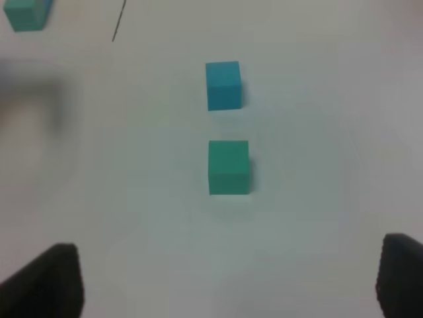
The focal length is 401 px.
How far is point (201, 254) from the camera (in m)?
0.372
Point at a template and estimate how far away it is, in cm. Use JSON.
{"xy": [26, 14], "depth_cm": 57.2}
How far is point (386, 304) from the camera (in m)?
0.116
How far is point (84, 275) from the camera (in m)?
0.360
